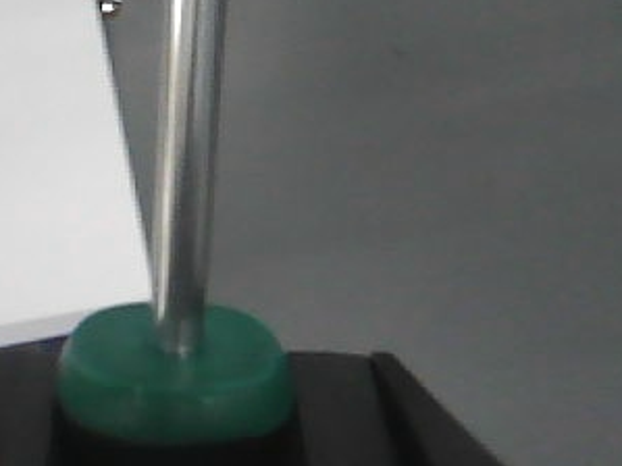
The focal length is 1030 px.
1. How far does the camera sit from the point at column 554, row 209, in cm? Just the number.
173.0
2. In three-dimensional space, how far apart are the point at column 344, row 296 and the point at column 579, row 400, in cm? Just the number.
35.2
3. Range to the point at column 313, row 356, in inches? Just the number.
4.4
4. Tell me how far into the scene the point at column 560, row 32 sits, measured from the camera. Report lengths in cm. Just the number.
203.1
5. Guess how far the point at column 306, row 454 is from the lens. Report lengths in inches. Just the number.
3.8
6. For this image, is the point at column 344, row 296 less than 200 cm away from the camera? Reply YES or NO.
YES
